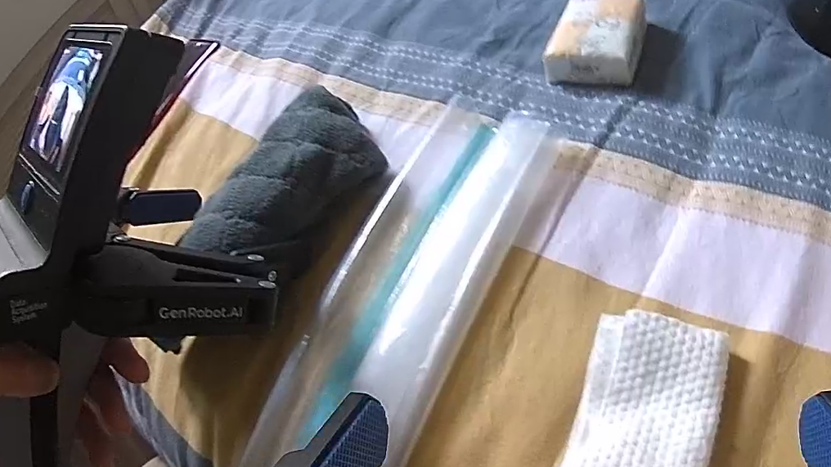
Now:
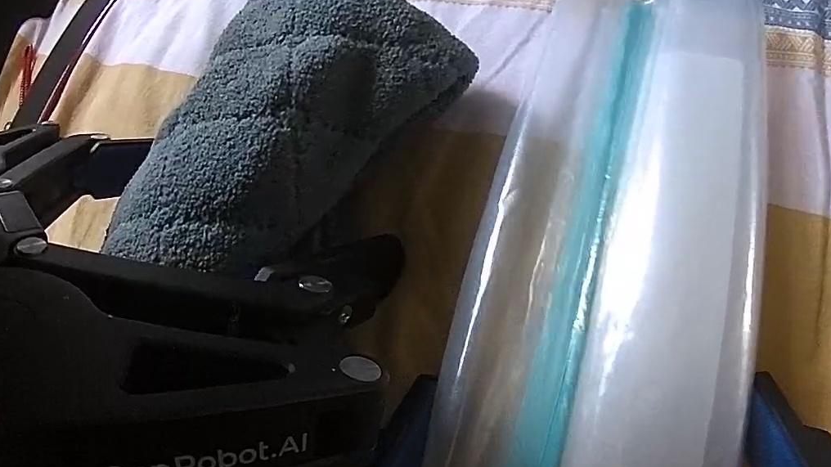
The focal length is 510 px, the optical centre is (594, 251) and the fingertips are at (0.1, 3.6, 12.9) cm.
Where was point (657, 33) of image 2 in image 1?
[488, 148]
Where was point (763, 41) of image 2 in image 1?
[551, 153]
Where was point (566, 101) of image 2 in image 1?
[416, 188]
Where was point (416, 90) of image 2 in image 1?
[350, 177]
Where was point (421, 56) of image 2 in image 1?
[355, 160]
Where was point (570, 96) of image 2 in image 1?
[419, 185]
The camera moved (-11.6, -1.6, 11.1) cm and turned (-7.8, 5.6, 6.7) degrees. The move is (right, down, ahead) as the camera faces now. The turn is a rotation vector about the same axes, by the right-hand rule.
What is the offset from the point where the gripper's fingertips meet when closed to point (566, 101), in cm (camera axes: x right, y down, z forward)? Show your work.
In image 1: (416, 188)
Lens distortion: too large to triangulate
Estimated depth ≈ 12.4 cm
Right of the camera = (x - centre x) * depth / focal length = (566 - 594) * 12.4 / 510 = -0.7 cm
Down from the camera = (y - centre y) * depth / focal length = (101 - 251) * 12.4 / 510 = -3.6 cm
Offset = (right, down, depth) - fingertips = (-0.7, -3.6, 12.4) - (0.1, 3.6, 12.9) = (-0.8, -7.2, -0.5) cm
If I closed now, would that point be between the fingertips? no
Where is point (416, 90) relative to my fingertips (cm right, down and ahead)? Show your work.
In image 1: (350, 177)
Lens distortion: too large to triangulate
Estimated depth ≈ 11.3 cm
Right of the camera ≈ -4.3 cm
Down from the camera ≈ -3.9 cm
Offset = (right, down, depth) - fingertips = (-4.3, -3.9, 11.3) - (0.1, 3.6, 12.9) = (-4.4, -7.5, -1.6) cm
If I closed now, would that point be between the fingertips? no
